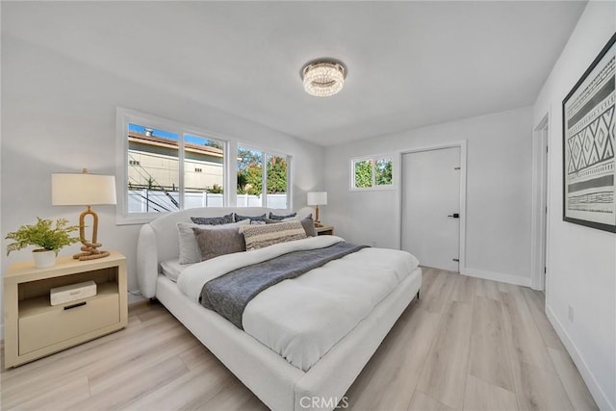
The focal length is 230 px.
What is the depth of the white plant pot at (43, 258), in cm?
162.9
